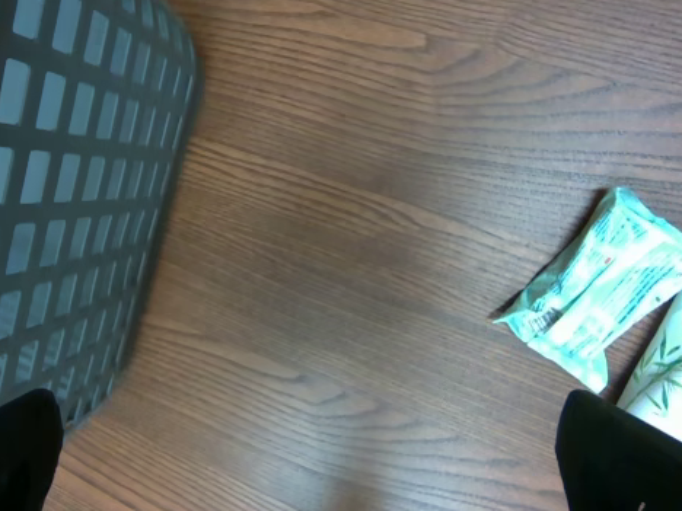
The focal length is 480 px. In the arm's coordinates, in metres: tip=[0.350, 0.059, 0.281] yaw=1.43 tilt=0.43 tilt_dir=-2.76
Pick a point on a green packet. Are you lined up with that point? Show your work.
Green packet: at (630, 261)
Where the gripper would land: (381, 264)
Offset right in the picture ~ 0.162 m
Offset up in the picture ~ 0.011 m
Picture right, in the arm's axes = (cos(yaw), sin(yaw)) = (cos(1.43), sin(1.43)) = (0.140, 0.990)
Picture up, in the arm's axes = (-sin(yaw), cos(yaw)) = (-0.990, 0.140)
Move = offset right * picture right + offset up * picture up = 0.162 * (0.140, 0.990) + 0.011 * (-0.990, 0.140) = (0.012, 0.162) m
Target = tip + move = (0.350, 0.059) + (0.012, 0.162) = (0.362, 0.221) m
Length of the move = sqrt(0.012**2 + 0.162**2) = 0.162 m
Lined up (within 0.02 m)? 0.162 >= 0.02, so no
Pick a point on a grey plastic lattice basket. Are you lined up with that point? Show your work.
Grey plastic lattice basket: at (34, 80)
Where the gripper would land: (381, 264)
Offset right in the picture ~ -0.135 m
Offset up in the picture ~ 0.096 m
Picture right, in the arm's axes = (cos(yaw), sin(yaw)) = (cos(1.43), sin(1.43)) = (0.140, 0.990)
Picture up, in the arm's axes = (-sin(yaw), cos(yaw)) = (-0.990, 0.140)
Move = offset right * picture right + offset up * picture up = -0.135 * (0.140, 0.990) + 0.096 * (-0.990, 0.140) = (-0.114, -0.120) m
Target = tip + move = (0.350, 0.059) + (-0.114, -0.120) = (0.236, -0.061) m
Length of the move = sqrt((-0.114)**2 + (-0.120)**2) = 0.166 m
Lined up (within 0.02 m)? 0.166 >= 0.02, so no
